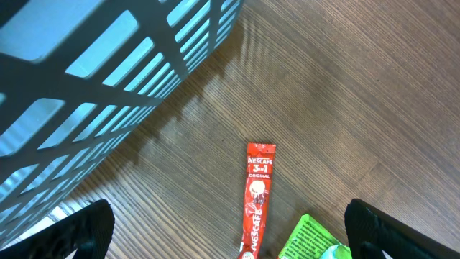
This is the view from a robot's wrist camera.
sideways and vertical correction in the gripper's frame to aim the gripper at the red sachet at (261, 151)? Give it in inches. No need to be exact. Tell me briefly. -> Shift 1 inch right and 3 inches down.
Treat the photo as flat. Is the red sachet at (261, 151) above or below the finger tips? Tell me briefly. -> The red sachet at (261, 151) appears above the finger tips in the photo.
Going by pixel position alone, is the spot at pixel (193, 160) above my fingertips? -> Yes.
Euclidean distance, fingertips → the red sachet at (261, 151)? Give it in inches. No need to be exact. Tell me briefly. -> My estimate: 8 inches.
